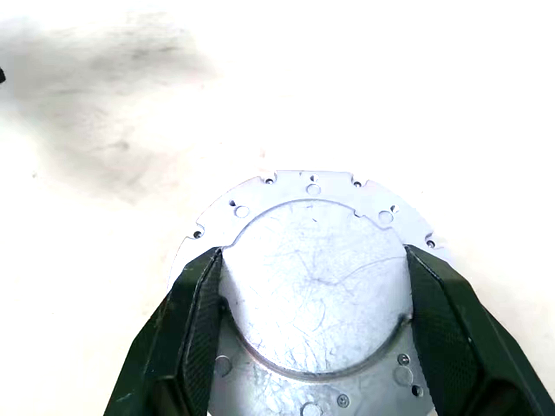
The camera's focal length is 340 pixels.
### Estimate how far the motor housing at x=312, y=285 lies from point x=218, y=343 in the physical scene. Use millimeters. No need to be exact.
29

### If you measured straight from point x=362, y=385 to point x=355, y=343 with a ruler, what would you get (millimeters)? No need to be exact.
10

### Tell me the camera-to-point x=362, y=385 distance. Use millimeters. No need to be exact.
83

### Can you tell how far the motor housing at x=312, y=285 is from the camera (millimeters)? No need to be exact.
94

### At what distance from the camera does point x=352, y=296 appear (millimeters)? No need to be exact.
93

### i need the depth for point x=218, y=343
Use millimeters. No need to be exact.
89

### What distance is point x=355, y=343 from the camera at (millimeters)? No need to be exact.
87

